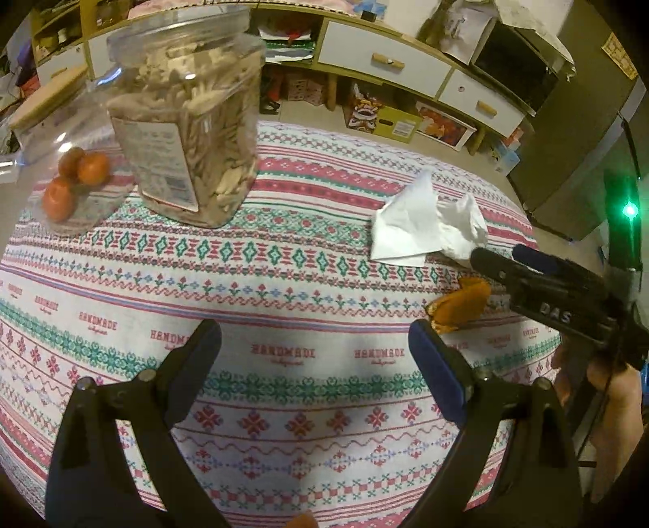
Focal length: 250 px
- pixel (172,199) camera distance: 151 mm
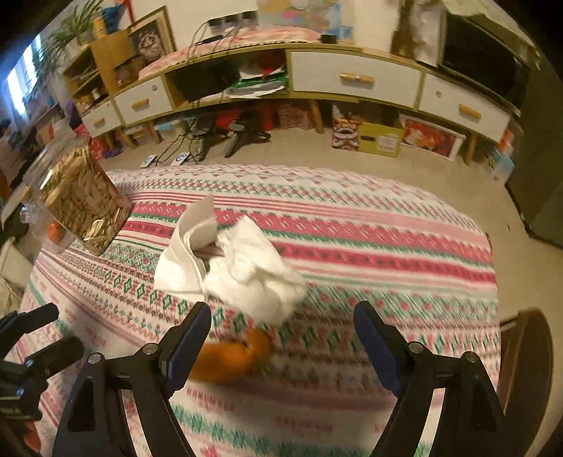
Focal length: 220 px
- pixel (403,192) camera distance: 202 mm
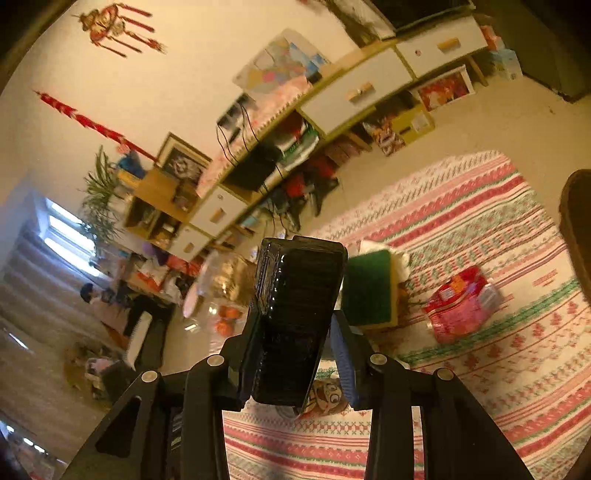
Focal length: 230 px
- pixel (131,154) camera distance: 1056 mm
